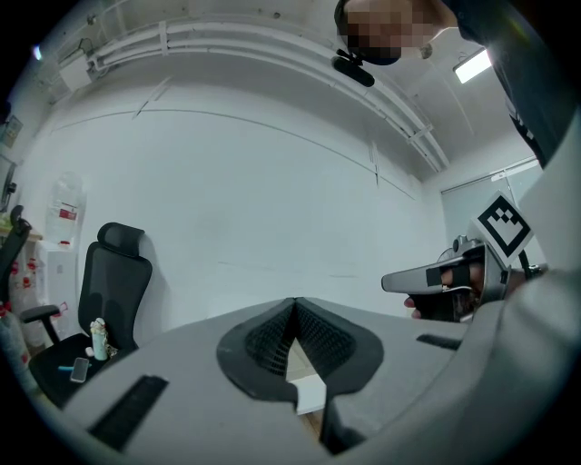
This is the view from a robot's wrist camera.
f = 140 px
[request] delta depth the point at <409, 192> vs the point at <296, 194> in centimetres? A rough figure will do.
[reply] 63
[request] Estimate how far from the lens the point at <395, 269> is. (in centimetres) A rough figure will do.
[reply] 123
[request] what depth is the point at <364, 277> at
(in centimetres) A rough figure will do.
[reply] 106
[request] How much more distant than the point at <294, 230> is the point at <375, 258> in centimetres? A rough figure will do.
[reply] 22
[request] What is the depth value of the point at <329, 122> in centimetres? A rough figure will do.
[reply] 124
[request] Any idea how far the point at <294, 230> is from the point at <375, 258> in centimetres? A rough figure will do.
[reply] 82
